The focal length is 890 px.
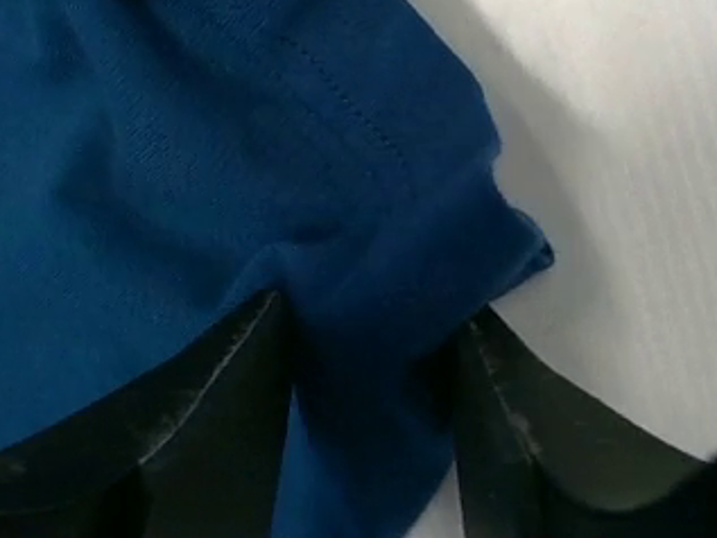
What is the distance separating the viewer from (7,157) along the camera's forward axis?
0.177 meters

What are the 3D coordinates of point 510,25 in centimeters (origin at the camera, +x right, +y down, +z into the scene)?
(2.5, -4.0, 14.3)

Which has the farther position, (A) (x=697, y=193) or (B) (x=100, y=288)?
(B) (x=100, y=288)

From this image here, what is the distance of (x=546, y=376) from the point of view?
0.103 meters

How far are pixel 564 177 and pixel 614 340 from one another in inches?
1.10

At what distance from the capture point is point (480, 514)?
0.392 ft

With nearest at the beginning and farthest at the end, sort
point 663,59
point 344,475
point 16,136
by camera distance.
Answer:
point 663,59
point 344,475
point 16,136

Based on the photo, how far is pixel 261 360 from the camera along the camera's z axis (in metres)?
0.128

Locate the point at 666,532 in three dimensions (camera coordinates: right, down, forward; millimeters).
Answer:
(15, 13, 43)

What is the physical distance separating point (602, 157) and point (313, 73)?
1.94 inches

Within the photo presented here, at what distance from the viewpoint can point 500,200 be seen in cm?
13.6

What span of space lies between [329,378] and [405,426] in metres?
0.015

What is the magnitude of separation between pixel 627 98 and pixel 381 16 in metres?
0.041

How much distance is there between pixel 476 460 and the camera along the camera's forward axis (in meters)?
0.120

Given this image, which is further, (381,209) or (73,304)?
(73,304)

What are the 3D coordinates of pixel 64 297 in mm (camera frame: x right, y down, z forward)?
(-57, 5, 175)

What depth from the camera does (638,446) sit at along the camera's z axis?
82 mm

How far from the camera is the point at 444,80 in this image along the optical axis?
13.9 cm

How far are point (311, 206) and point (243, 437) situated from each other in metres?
0.048

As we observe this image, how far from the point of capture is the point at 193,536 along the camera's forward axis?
0.297 ft

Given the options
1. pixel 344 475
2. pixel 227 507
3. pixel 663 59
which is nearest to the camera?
pixel 227 507

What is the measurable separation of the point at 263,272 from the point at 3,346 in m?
0.065

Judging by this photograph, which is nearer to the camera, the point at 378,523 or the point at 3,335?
the point at 378,523
